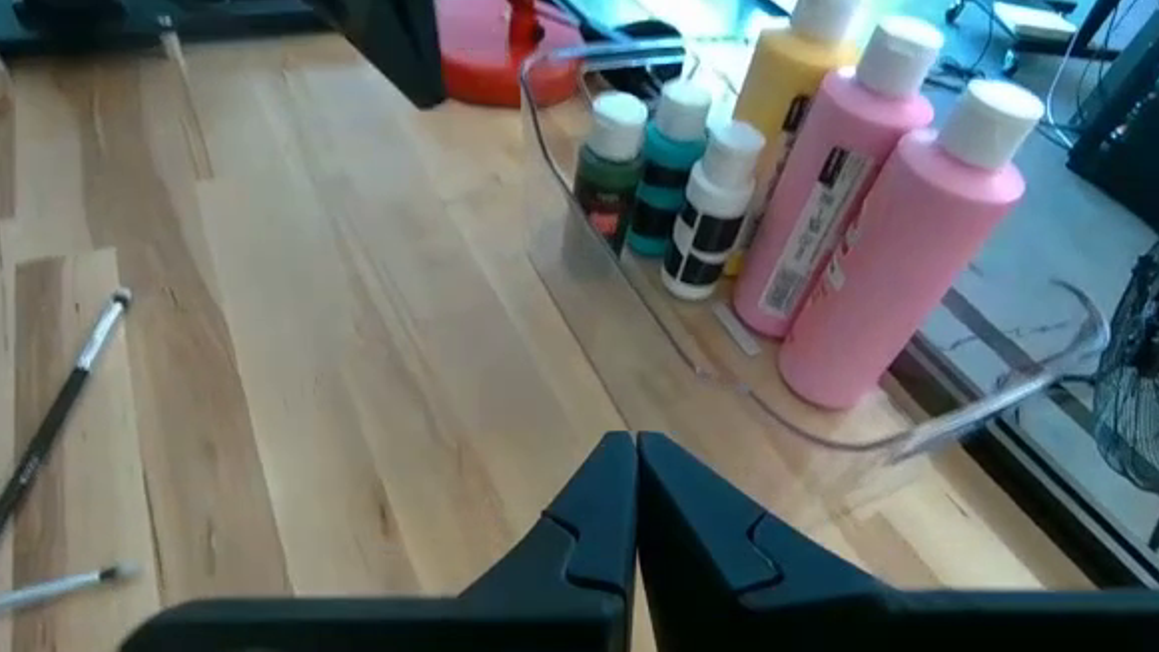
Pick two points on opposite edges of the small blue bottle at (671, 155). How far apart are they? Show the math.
Actual size ≈ 10.0 cm
Edge pixels: (653, 255), (685, 83)
Size in the image = √((685 - 653)² + (255 - 83)²) = 175 px
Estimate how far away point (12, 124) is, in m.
0.398
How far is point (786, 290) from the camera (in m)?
0.337
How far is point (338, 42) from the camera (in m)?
0.520
